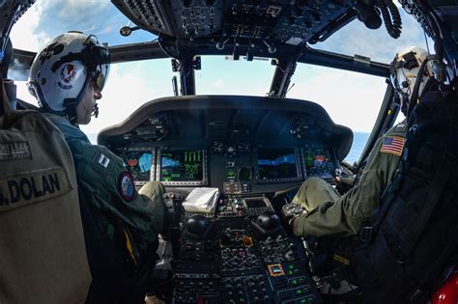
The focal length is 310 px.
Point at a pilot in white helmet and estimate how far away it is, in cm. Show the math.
Location: (376, 167)
Opposite edges: (320, 234), (426, 53)
Apparent size = √((426 - 320)² + (234 - 53)²) = 210 px
Real size ≈ 83.6 cm
Depth = focal length × real size / apparent size = 310 × 83.6 / 210 = 123.4 cm
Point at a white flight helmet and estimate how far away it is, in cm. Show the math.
Location: (68, 71)
Opposite edges: (40, 104), (97, 39)
Apparent size = √((97 - 40)² + (104 - 39)²) = 86 px
Real size ≈ 29.9 cm
Depth = focal length × real size / apparent size = 310 × 29.9 / 86 = 107.8 cm
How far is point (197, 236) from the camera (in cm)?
129.4
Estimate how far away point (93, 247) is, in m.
0.794
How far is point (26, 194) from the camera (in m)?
0.624
